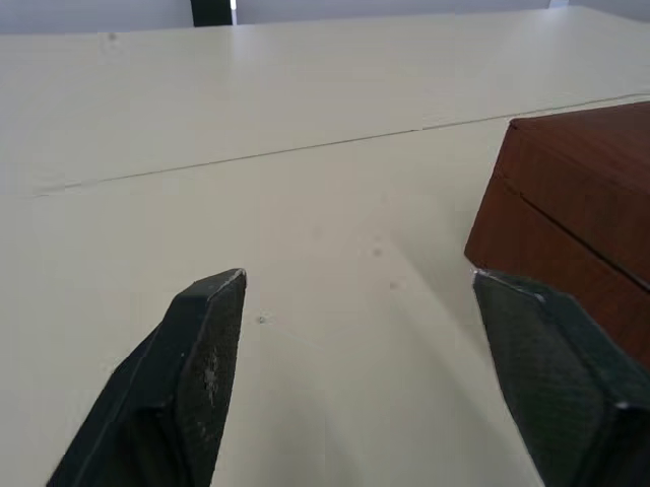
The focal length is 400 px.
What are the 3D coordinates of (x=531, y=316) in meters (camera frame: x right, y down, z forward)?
(0.038, 0.013, 0.072)

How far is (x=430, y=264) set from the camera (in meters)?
0.22

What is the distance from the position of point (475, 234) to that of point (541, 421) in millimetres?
150

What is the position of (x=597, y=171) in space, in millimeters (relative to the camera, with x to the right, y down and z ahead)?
(101, -27, 146)

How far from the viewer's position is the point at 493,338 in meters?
0.09

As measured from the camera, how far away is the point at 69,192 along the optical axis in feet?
0.86

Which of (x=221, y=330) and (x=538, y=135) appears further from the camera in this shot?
(x=538, y=135)

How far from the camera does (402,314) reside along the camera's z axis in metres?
0.19

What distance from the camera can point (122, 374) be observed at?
0.06 m

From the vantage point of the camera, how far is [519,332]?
7.6 cm

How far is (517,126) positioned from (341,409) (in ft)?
0.46

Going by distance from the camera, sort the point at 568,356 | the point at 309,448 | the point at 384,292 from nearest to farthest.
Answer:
1. the point at 568,356
2. the point at 309,448
3. the point at 384,292

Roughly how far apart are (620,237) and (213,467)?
5.93 inches

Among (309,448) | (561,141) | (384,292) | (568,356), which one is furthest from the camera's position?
(384,292)

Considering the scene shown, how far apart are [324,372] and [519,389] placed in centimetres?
9.5

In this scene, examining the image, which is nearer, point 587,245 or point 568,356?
point 568,356

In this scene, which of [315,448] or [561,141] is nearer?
[315,448]

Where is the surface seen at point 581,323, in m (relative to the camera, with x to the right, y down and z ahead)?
(0.043, 0.013, 0.066)

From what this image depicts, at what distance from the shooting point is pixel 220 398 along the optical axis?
0.07 m

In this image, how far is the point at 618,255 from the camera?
144 millimetres

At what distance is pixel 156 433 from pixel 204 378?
0.038ft

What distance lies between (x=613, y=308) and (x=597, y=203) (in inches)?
1.58

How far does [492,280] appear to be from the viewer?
0.294 feet
